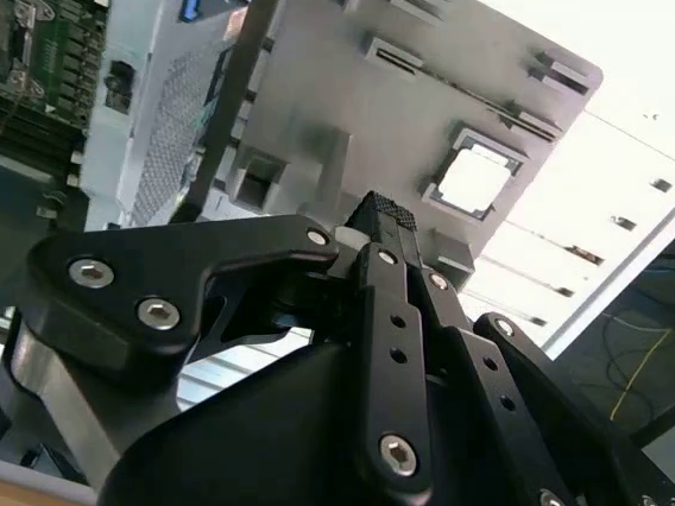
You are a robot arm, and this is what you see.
<question>What depth does the camera see the point at x=547, y=171 at?</question>
<answer>359mm</answer>
<question>Which has the lower depth value, the point at x=504, y=266 or the cpu at x=472, y=178?</question>
<answer>the cpu at x=472, y=178</answer>
<question>Can you tell how far the holder tray at x=365, y=107 is from the camera?</question>
<answer>337mm</answer>
<question>Is the distance from the camera to the point at x=199, y=20 greater than the distance to the point at x=644, y=144? Write 1 for yes and 0 for no.</question>
<answer>0</answer>
<question>Tell me the distance between the camera and the point at x=390, y=231.</question>
<answer>148mm</answer>
<question>Check: the point at x=320, y=380 nearer than 40mm to camera? Write 1 for yes and 0 for no.</question>
<answer>0</answer>
<question>how far away is the point at x=187, y=20 from the camera in this shot</question>
<answer>195mm</answer>
<question>Determine the distance from the holder tray at x=365, y=107 to the point at x=199, y=20.</question>
<answer>150mm</answer>
